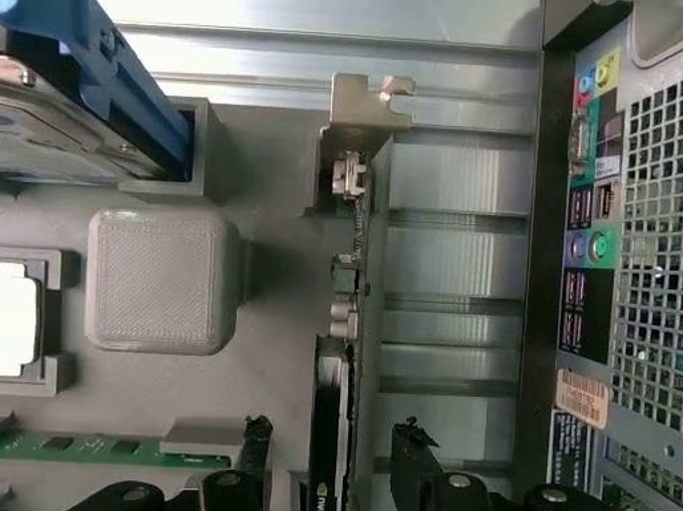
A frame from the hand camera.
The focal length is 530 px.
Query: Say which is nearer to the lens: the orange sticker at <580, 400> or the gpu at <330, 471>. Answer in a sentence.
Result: I'd say the gpu.
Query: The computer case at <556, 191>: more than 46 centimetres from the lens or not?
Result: no
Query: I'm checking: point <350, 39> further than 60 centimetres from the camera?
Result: no
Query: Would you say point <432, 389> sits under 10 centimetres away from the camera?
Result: no
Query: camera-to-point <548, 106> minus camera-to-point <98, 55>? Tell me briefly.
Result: 13.2 centimetres more distance.
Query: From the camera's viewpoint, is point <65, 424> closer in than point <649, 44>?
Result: no
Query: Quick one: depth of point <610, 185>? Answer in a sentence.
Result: It's about 21.0 centimetres away.
